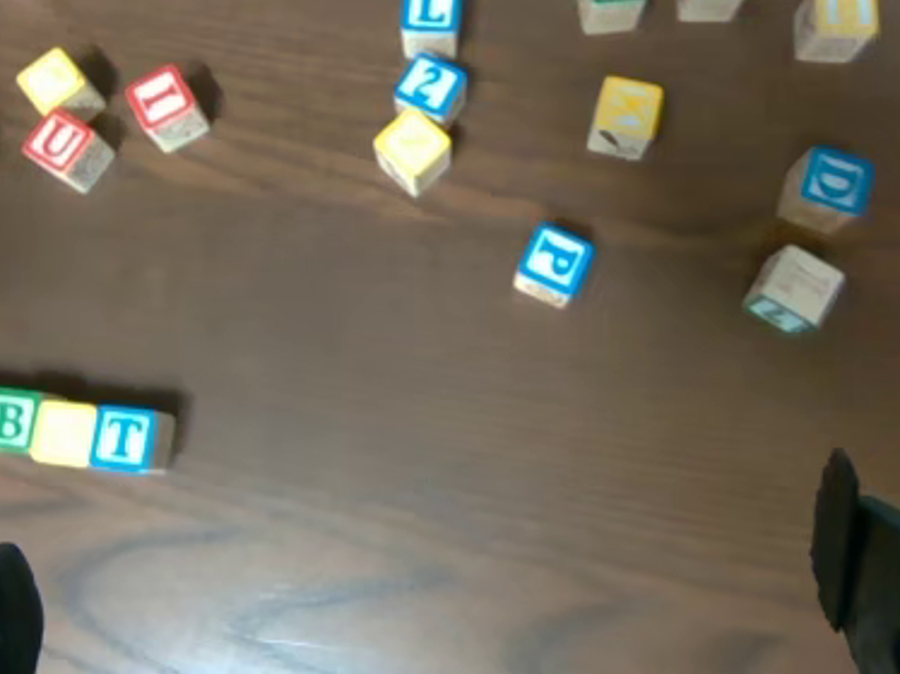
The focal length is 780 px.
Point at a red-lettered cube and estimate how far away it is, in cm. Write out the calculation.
Pixel: (68, 150)
Edges: (52, 175), (87, 126)
Size in pixels = √((87 - 52)² + (175 - 126)²) = 60 px
True size ≈ 3.2 cm
Distance = focal length · true size / size in pixels = 780 · 3.2 / 60 = 41.6 cm
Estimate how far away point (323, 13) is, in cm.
46.1
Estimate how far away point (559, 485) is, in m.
0.394
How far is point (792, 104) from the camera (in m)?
0.433
